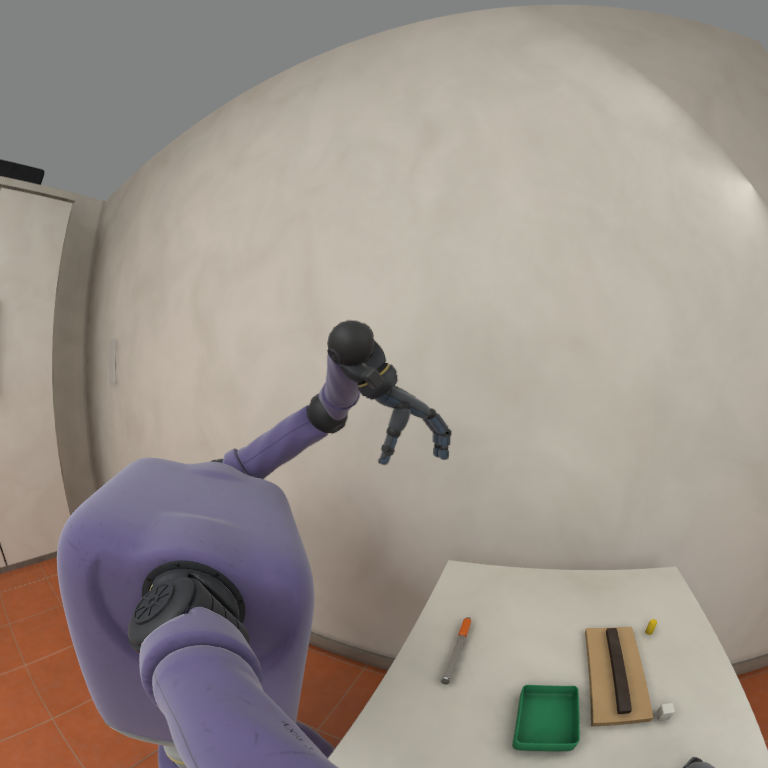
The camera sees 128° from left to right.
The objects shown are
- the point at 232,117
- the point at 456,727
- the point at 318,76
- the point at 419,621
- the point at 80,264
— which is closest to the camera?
the point at 456,727

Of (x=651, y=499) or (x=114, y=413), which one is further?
(x=114, y=413)

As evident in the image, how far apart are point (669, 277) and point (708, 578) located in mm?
1034

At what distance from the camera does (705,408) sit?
0.72 metres

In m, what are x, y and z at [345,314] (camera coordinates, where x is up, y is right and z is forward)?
(0.241, -0.134, 1.176)

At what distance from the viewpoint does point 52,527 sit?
149.0cm

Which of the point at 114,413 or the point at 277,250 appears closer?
the point at 277,250

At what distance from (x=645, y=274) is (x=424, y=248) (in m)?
0.71

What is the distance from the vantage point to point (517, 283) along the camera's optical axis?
94.5 centimetres

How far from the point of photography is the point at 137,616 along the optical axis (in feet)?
0.69

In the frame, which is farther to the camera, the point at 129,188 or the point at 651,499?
the point at 129,188

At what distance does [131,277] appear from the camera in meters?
1.84

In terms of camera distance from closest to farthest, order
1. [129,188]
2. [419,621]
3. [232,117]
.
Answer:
[419,621]
[232,117]
[129,188]

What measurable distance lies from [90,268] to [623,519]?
3961 millimetres

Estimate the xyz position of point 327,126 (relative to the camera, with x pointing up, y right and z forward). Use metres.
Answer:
(1.112, -0.244, 1.186)

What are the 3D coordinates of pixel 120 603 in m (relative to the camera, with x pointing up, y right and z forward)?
(-0.252, -0.303, 0.256)

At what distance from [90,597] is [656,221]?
1481 mm

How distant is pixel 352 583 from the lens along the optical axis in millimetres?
1217

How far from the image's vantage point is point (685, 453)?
29.36 inches

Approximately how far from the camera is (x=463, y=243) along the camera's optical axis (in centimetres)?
100.3

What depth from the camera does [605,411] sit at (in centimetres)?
85.6

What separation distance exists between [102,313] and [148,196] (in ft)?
3.29

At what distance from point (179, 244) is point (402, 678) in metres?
2.10
